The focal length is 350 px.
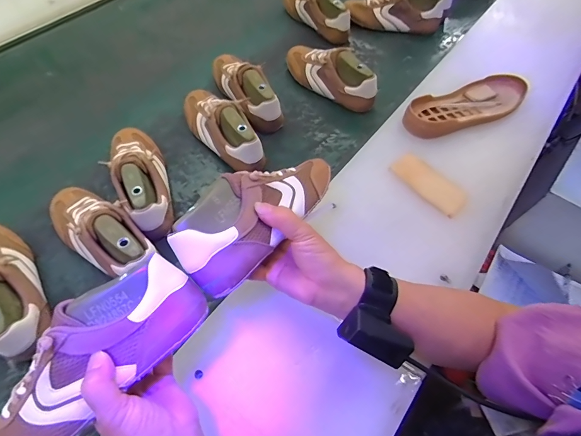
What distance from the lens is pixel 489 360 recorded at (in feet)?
1.121

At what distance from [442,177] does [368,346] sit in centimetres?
34.7

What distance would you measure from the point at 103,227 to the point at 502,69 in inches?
44.71

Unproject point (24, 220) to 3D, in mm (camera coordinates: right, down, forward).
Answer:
(-436, 5, 578)

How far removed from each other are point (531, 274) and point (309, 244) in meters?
0.577

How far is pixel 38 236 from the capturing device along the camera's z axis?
0.566 meters

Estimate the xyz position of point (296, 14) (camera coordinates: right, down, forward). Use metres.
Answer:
(0.016, -0.538, 0.932)

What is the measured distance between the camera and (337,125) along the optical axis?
0.731 m

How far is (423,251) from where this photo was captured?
0.497m

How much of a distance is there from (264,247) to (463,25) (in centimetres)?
91.4

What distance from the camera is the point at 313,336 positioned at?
1.388 feet

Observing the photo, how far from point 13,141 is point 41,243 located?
248 mm

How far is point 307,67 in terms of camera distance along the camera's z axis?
76.3 centimetres

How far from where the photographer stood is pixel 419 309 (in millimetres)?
369

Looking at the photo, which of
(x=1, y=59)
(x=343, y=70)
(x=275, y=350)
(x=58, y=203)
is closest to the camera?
(x=275, y=350)

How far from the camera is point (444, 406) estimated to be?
2.490 feet

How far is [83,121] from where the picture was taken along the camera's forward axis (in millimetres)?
700

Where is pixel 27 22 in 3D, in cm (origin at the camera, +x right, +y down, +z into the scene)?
(-64.7, -48.1, 86.9)

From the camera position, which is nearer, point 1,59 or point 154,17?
point 1,59

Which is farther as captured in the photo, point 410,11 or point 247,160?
point 410,11

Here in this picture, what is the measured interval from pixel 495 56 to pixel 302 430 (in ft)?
3.638

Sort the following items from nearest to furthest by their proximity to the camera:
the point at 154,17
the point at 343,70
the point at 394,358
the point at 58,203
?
the point at 394,358 → the point at 58,203 → the point at 343,70 → the point at 154,17

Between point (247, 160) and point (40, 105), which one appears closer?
point (247, 160)
